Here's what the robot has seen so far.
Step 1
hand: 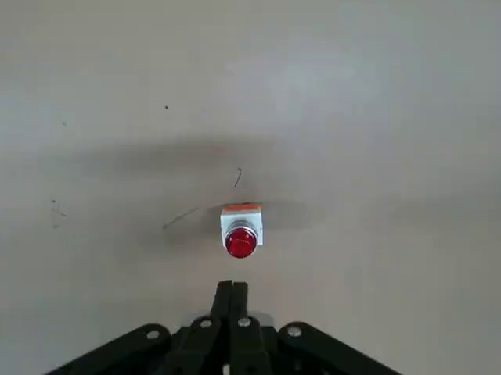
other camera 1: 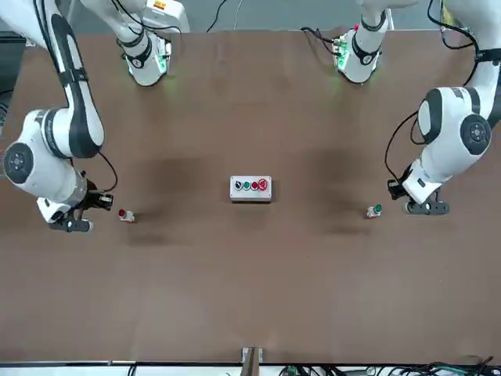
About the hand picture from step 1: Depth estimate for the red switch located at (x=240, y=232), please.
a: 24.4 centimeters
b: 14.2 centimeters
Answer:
a
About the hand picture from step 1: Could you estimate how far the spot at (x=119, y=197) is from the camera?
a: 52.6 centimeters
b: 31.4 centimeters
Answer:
b
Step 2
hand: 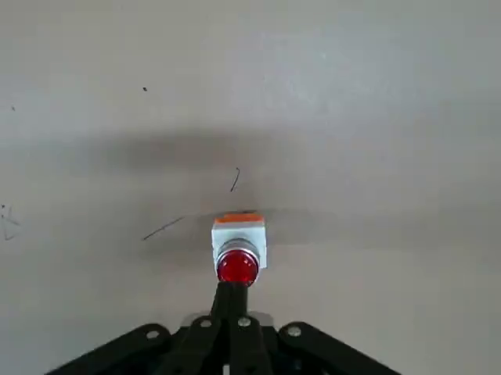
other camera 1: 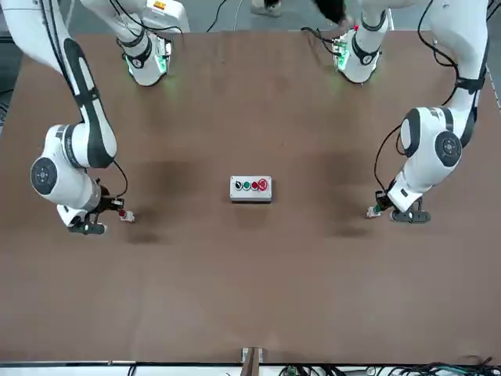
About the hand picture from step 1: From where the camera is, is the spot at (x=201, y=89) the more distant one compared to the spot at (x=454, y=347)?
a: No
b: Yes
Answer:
a
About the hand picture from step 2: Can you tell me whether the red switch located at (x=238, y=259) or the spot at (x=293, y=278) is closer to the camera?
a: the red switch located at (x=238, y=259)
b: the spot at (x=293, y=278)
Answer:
a
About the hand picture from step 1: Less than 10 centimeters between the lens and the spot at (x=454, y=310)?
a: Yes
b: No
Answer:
b
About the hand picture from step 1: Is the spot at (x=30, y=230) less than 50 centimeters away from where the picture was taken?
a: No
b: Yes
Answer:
b
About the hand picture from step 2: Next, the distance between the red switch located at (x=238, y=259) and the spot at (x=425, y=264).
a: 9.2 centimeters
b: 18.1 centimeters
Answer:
b
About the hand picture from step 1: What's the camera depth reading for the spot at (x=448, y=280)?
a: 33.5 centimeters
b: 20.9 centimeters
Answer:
a
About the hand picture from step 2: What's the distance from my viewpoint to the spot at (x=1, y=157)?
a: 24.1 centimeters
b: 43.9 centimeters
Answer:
a
